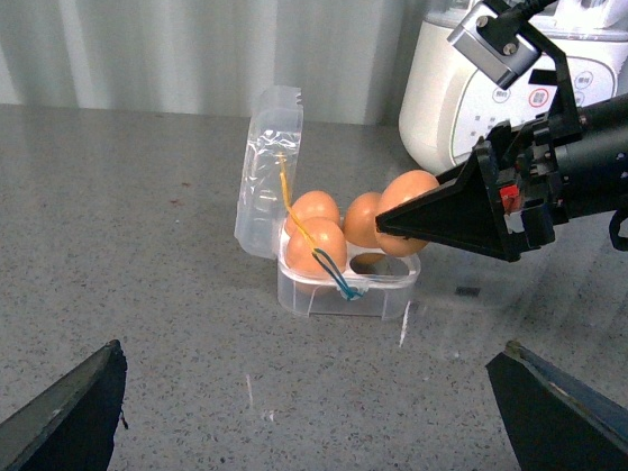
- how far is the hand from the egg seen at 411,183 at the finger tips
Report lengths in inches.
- 8.4 in.
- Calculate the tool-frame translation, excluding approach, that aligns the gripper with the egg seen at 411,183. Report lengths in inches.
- Right by 3.3 in and down by 1.2 in.
